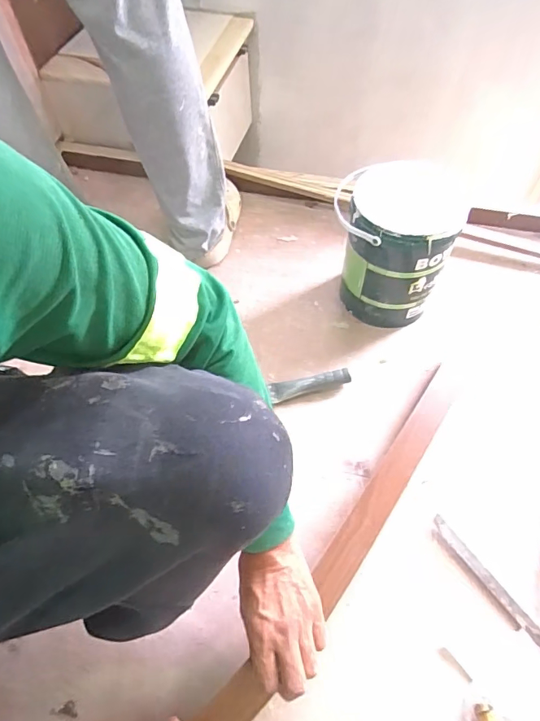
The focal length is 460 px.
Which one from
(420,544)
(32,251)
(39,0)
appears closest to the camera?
(32,251)

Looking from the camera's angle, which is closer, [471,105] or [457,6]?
[457,6]

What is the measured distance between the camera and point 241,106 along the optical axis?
1120mm

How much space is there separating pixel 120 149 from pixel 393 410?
2.830 feet

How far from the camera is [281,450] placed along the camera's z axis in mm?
315

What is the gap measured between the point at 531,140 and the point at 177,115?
3.188 feet

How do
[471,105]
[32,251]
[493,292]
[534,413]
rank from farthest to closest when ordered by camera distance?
1. [471,105]
2. [493,292]
3. [534,413]
4. [32,251]

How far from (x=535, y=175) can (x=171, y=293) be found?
124.9cm

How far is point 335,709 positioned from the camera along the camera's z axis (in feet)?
1.686

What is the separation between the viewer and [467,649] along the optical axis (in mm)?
534

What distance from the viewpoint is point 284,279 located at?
865 mm

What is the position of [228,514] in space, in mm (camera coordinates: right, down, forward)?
(-24, 92, 272)

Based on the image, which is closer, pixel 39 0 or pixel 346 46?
pixel 39 0

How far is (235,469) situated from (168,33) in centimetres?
57.9

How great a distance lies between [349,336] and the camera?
78.7 cm

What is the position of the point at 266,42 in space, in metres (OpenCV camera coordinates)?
(-0.009, -0.759, 1.091)

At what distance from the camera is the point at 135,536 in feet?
0.904

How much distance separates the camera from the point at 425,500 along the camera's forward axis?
62.7 cm

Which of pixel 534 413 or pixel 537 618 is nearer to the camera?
pixel 537 618

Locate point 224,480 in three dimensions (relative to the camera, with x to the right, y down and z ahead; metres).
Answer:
(-0.027, 0.071, 0.271)

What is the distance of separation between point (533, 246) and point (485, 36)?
0.525 m

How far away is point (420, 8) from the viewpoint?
97.3 cm

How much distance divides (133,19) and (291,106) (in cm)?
69.9
